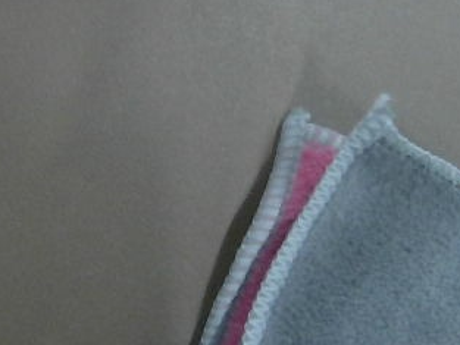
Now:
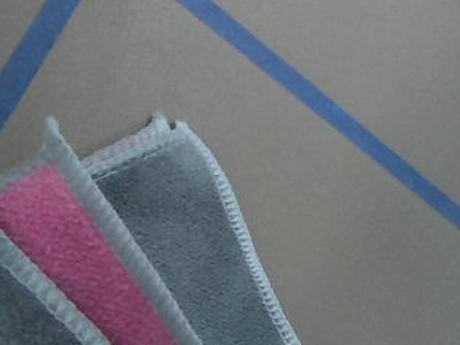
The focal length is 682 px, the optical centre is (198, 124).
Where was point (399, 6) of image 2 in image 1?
out of view
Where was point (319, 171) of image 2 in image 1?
out of view
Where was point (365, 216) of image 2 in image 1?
out of view
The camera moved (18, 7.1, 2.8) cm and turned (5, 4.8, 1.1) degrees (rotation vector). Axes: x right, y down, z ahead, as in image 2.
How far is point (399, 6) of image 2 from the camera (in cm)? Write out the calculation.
Match in image 1: out of view, so can't triangulate
Depth by eye ~ 33.0 cm
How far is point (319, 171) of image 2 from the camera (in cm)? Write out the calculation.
Match in image 1: out of view, so can't triangulate
Depth by eye ~ 29.1 cm
